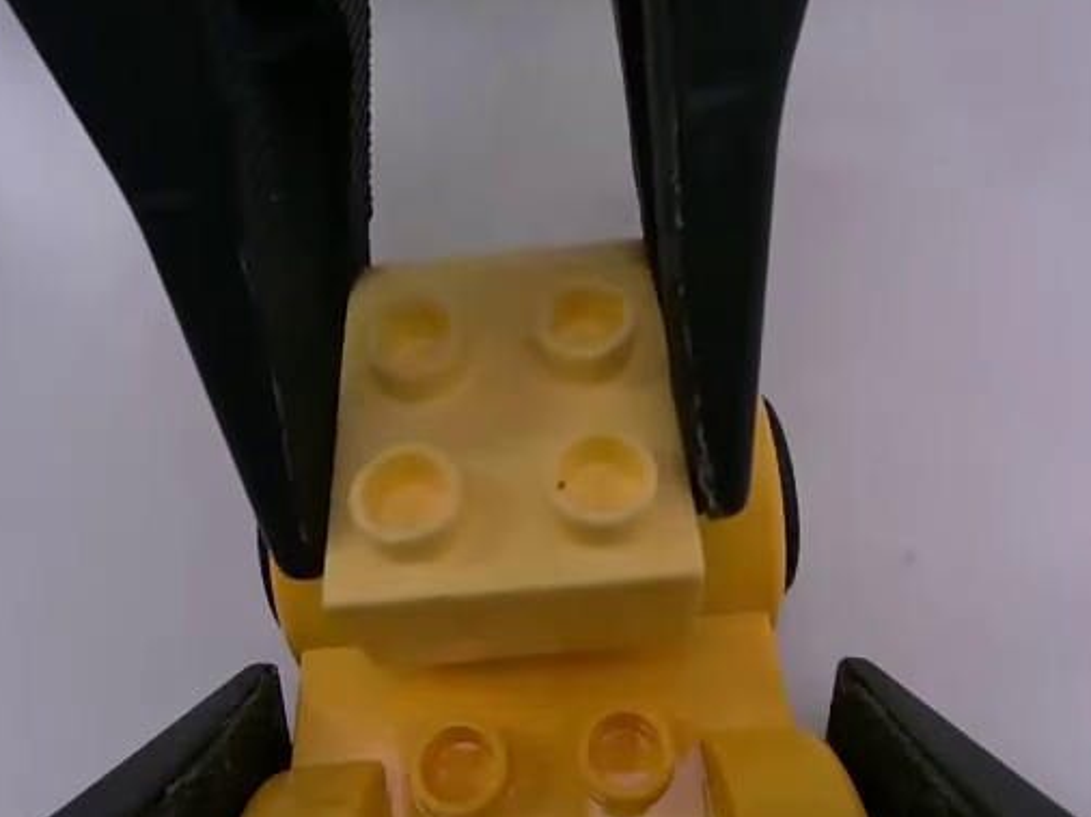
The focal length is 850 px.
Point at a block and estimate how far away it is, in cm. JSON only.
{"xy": [514, 518], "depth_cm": 7.9}
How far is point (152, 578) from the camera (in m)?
0.121
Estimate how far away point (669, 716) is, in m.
0.086
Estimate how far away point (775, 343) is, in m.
0.140
